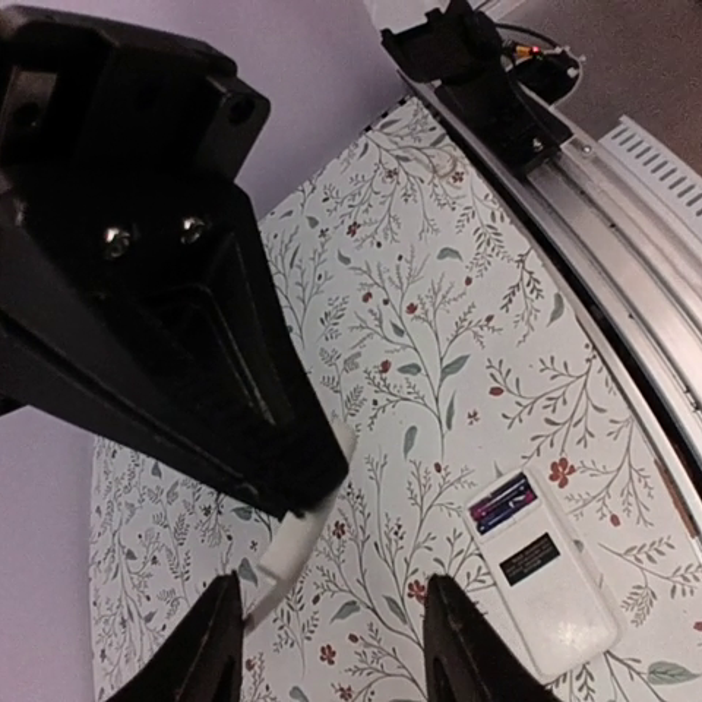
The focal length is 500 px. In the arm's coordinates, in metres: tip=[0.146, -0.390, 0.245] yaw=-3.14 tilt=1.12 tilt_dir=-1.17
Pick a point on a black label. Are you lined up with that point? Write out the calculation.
Black label: pixel (538, 552)
Where the gripper would land if lowered vertically: (573, 587)
Offset right in the image ≈ -0.019 m
Offset up in the image ≈ 0.025 m
Image right, in the arm's axes = (cos(yaw), sin(yaw)) = (cos(-3.14), sin(-3.14)) = (-1.000, -0.002)
Image up, in the arm's axes = (-sin(yaw), cos(yaw)) = (0.002, -1.000)
Move = offset right · image right + offset up · image up = -0.019 · (-1.000, -0.002) + 0.025 · (0.002, -1.000) = (0.019, -0.025) m
Goal = tip + move = (0.146, -0.390) + (0.019, -0.025) = (0.165, -0.415) m
Distance to move = √(0.019² + (-0.025)²) = 0.031 m
Lined up (within 0.02 m)? 0.031 ≥ 0.02, so no
